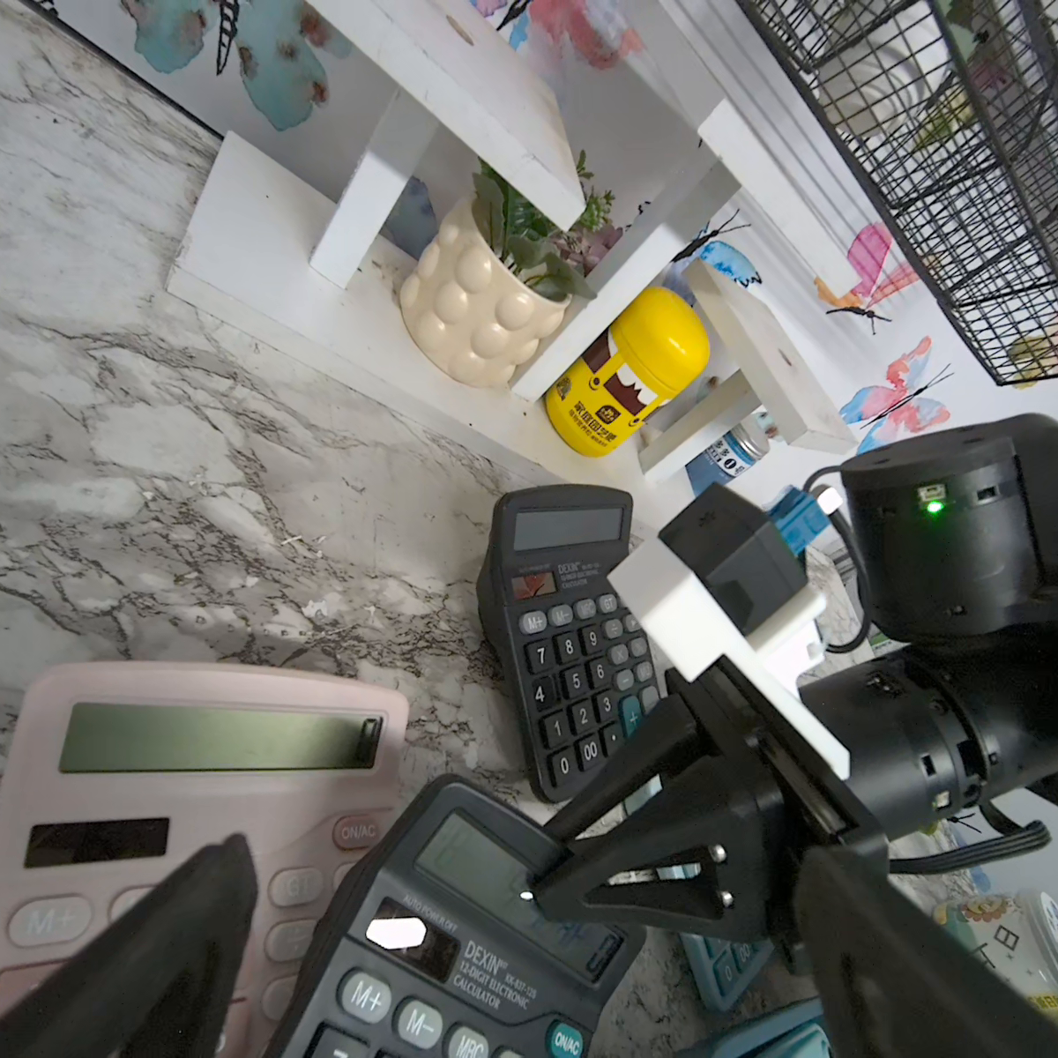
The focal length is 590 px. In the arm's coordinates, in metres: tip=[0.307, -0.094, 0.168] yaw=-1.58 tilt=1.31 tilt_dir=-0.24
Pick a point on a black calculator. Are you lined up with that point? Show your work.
Black calculator: pixel (565, 637)
Going straight down, the gripper lands at: (194, 1002)
Error right in the image ~ 0.118 m
Error up in the image ~ 0.150 m
Image right, in the arm's axes = (cos(yaw), sin(yaw)) = (cos(-1.58), sin(-1.58)) = (-0.009, -1.000)
Image up, in the arm's axes = (-sin(yaw), cos(yaw)) = (1.000, -0.009)
Move = error right * image right + error up * image up = 0.118 * (-0.009, -1.000) + 0.150 * (1.000, -0.009) = (0.149, -0.119) m
New position = tip + move = (0.307, -0.094) + (0.149, -0.119) = (0.456, -0.213) m
Length of the move = sqrt(0.149**2 + (-0.119)**2) = 0.191 m
Lined up (within 0.02 m)? 0.191 >= 0.02, so no
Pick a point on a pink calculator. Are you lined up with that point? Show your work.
Pink calculator: pixel (160, 758)
Going straight down, the gripper lands at: (194, 1002)
Error right in the image ~ -0.039 m
Error up in the image ~ 0.051 m
Image right, in the arm's axes = (cos(yaw), sin(yaw)) = (cos(-1.58), sin(-1.58)) = (-0.009, -1.000)
Image up, in the arm's axes = (-sin(yaw), cos(yaw)) = (1.000, -0.009)
Move = error right * image right + error up * image up = -0.039 * (-0.009, -1.000) + 0.051 * (1.000, -0.009) = (0.051, 0.039) m
New position = tip + move = (0.307, -0.094) + (0.051, 0.039) = (0.358, -0.055) m
Length of the move = sqrt(0.051**2 + 0.039**2) = 0.064 m
Lined up (within 0.02 m)? 0.064 >= 0.02, so no
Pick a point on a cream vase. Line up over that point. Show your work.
Cream vase: pixel (477, 321)
Going straight down, the gripper lands at: (194, 1002)
Error right in the image ~ 0.032 m
Error up in the image ~ 0.326 m
Image right, in the arm's axes = (cos(yaw), sin(yaw)) = (cos(-1.58), sin(-1.58)) = (-0.009, -1.000)
Image up, in the arm's axes = (-sin(yaw), cos(yaw)) = (1.000, -0.009)
Move = error right * image right + error up * image up = 0.032 * (-0.009, -1.000) + 0.326 * (1.000, -0.009) = (0.326, -0.035) m
New position = tip + move = (0.307, -0.094) + (0.326, -0.035) = (0.633, -0.129) m
Length of the move = sqrt(0.326**2 + (-0.035)**2) = 0.328 m
Already lined up (within 0.02 m)? 0.328 >= 0.02, so no
